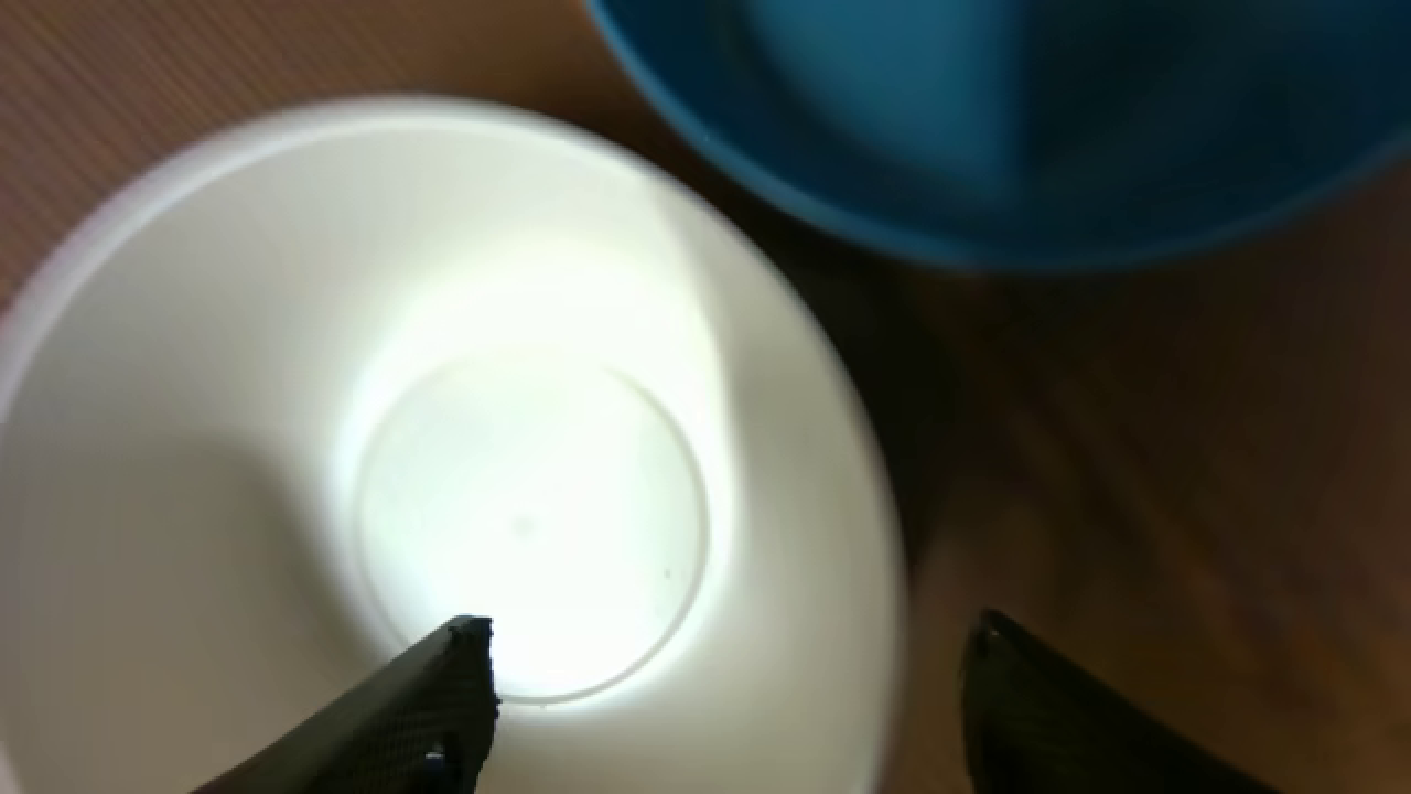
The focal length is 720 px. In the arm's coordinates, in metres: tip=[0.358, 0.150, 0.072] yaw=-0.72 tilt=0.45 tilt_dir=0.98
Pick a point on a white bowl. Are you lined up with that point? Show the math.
White bowl: at (424, 382)
Where the gripper would land: (727, 533)
Offset right in the picture ~ -0.078 m
Offset up in the picture ~ 0.036 m
Picture right, in the arm's axes = (cos(yaw), sin(yaw)) = (cos(-0.72), sin(-0.72)) = (0.752, -0.659)
Picture up, in the arm's axes = (-sin(yaw), cos(yaw)) = (0.659, 0.752)
Move = offset right * picture right + offset up * picture up = -0.078 * (0.752, -0.659) + 0.036 * (0.659, 0.752) = (-0.035, 0.078) m
Goal = tip + move = (0.358, 0.150) + (-0.035, 0.078) = (0.323, 0.228) m
Length of the move = sqrt((-0.035)**2 + 0.078**2) = 0.085 m
Lined up (within 0.02 m)? 0.085 >= 0.02, so no
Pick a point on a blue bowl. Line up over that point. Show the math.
Blue bowl: at (1030, 135)
Where the gripper would land: (727, 533)
Offset right in the picture ~ 0.073 m
Offset up in the picture ~ 0.097 m
Picture right, in the arm's axes = (cos(yaw), sin(yaw)) = (cos(-0.72), sin(-0.72)) = (0.752, -0.659)
Picture up, in the arm's axes = (-sin(yaw), cos(yaw)) = (0.659, 0.752)
Move = offset right * picture right + offset up * picture up = 0.073 * (0.752, -0.659) + 0.097 * (0.659, 0.752) = (0.119, 0.025) m
Goal = tip + move = (0.358, 0.150) + (0.119, 0.025) = (0.477, 0.175) m
Length of the move = sqrt(0.119**2 + 0.025**2) = 0.122 m
Lined up before the move (within 0.02 m)? 0.122 >= 0.02, so no
